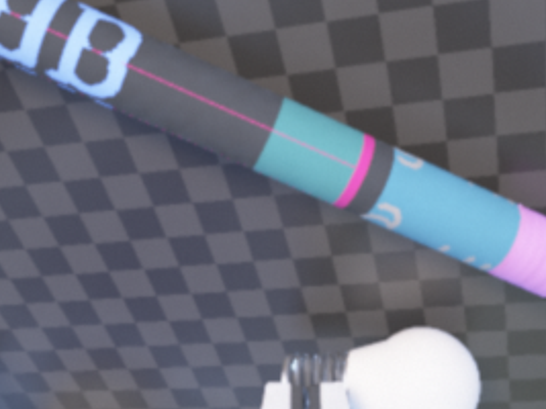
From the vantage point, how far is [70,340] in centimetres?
17.3

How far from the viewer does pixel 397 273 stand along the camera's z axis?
14.2 centimetres

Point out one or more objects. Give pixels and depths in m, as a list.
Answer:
- marker (211, 107): 0.110 m
- bulb (399, 381): 0.136 m

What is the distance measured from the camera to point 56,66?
0.11 metres

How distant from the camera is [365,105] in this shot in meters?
0.12

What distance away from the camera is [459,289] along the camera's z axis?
0.14 meters

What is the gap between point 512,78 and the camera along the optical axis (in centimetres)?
11.1

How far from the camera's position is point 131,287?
0.16 m
